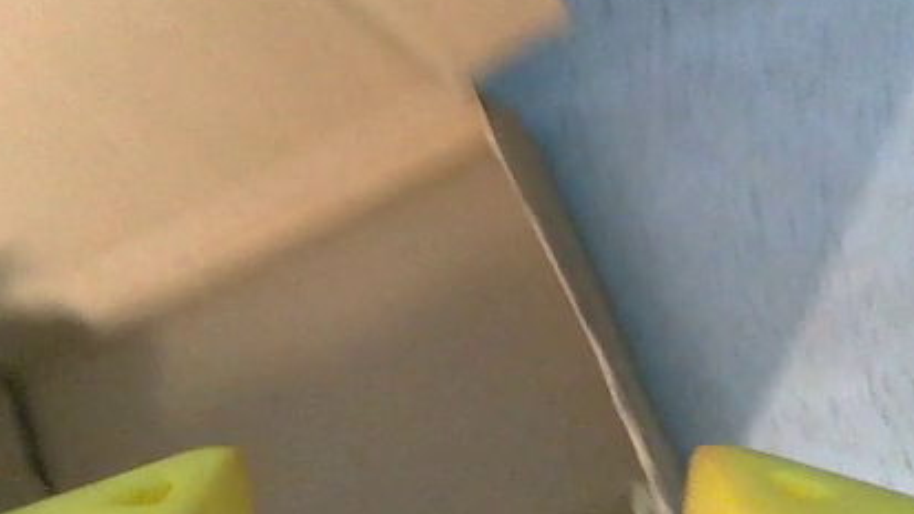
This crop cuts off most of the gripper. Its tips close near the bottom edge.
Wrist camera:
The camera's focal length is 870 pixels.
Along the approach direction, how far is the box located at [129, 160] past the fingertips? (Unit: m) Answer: 0.18 m
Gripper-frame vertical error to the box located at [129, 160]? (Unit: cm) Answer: 5 cm down
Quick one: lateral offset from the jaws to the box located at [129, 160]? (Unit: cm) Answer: 10 cm to the left
